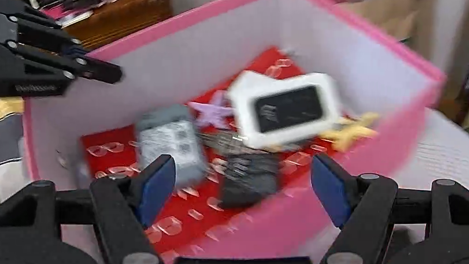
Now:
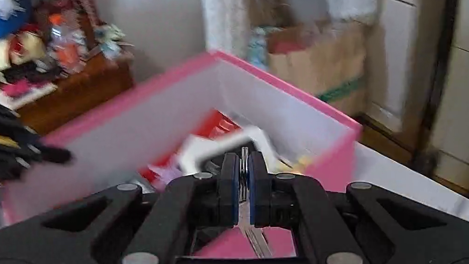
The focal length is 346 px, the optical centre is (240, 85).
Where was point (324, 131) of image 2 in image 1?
[401, 83]
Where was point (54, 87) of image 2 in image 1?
[90, 15]
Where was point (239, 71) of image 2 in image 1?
[305, 5]
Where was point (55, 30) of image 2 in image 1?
out of view
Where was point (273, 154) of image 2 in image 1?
[335, 100]
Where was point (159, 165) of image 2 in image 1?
[205, 100]
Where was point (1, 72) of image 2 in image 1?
out of view
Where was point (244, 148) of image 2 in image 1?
[306, 89]
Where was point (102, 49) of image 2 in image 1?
out of view
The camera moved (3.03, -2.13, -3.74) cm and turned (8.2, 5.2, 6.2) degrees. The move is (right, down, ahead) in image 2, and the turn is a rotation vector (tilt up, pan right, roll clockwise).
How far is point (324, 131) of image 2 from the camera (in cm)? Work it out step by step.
Match in image 1: (401, 83)
Lens distortion: too large to triangulate
Depth ≈ 31.6 cm
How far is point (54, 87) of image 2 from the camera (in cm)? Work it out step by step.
Match in image 1: (90, 15)
Lens distortion: too large to triangulate
Depth ≈ 85.5 cm
